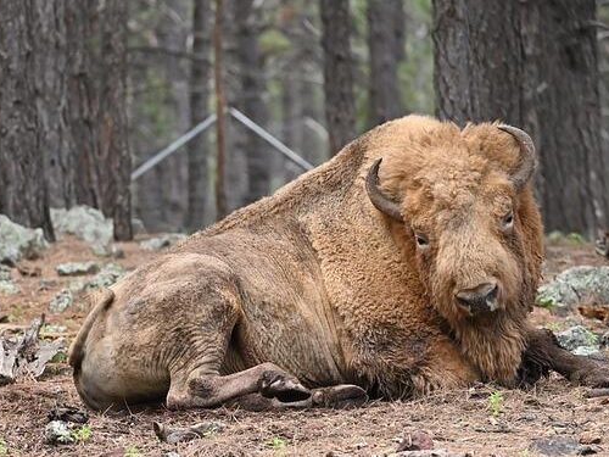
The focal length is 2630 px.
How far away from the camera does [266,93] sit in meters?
62.8

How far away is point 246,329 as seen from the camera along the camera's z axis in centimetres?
1450

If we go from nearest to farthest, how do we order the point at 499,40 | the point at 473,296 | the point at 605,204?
1. the point at 473,296
2. the point at 499,40
3. the point at 605,204

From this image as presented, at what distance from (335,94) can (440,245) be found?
2364 cm

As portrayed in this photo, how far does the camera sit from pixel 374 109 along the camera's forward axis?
47.7 m

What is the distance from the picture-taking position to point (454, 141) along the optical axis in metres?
14.8

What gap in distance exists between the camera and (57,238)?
96.6 ft

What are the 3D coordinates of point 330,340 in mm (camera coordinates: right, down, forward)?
(147, 628, 14765)

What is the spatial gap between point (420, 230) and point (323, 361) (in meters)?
1.05

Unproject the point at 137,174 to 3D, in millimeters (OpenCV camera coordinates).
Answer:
(-3023, -968, 47566)

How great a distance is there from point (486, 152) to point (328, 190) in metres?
1.30

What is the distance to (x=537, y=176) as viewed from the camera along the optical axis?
31.0 m

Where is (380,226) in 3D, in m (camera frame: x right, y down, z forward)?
(0.43, -0.01, 14.99)

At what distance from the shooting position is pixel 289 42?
3039 inches

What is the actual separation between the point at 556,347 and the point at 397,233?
1.10 metres

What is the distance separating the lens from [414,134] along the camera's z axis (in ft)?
49.4

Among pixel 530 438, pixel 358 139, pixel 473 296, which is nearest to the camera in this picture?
pixel 530 438

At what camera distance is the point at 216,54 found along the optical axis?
37.8 m

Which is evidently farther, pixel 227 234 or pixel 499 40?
pixel 499 40

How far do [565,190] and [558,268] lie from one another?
25.6 feet

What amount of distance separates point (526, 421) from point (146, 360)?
8.88ft

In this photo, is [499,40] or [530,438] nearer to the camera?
[530,438]

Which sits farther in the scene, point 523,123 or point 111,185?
point 111,185
